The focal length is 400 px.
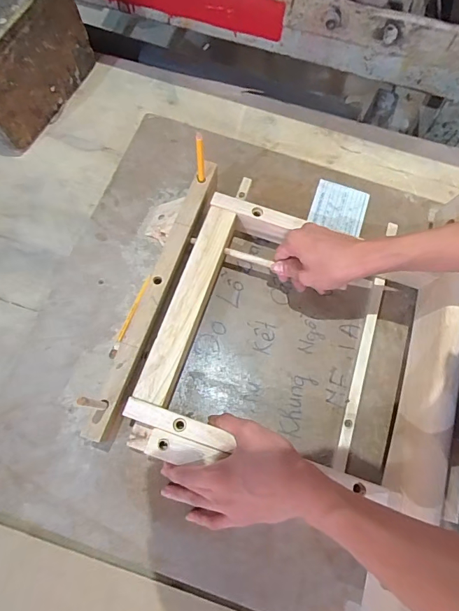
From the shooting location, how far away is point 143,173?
1.907 feet

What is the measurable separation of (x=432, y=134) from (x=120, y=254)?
1.981ft

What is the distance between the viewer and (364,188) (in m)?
0.59

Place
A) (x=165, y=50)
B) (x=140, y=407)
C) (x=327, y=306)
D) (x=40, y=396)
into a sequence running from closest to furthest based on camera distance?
(x=140, y=407) → (x=40, y=396) → (x=327, y=306) → (x=165, y=50)

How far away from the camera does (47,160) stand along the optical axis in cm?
59.4

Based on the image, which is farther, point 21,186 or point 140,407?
point 21,186

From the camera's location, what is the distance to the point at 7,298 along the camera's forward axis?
1.716 feet

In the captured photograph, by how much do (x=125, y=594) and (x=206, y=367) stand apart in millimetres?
250

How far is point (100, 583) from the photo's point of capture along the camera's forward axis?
416 mm

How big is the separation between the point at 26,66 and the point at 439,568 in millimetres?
693

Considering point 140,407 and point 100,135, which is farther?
point 100,135

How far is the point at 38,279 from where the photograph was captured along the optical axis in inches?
20.94

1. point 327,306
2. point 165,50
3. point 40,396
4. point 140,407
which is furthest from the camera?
point 165,50

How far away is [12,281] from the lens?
1.751 feet

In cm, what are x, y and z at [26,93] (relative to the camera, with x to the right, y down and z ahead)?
(-28.4, -29.7, 55.6)

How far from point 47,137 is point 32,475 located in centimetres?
48.5

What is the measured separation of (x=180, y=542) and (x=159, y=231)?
0.37 metres

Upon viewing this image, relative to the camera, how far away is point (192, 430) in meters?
0.41

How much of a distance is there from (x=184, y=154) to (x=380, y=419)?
1.490 ft

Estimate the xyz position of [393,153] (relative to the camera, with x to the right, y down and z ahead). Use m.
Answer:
(0.261, -0.242, 0.631)

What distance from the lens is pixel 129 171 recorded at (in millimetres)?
581

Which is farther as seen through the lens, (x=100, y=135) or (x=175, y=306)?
(x=100, y=135)

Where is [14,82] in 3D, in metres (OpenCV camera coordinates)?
(-0.287, -0.297, 0.531)
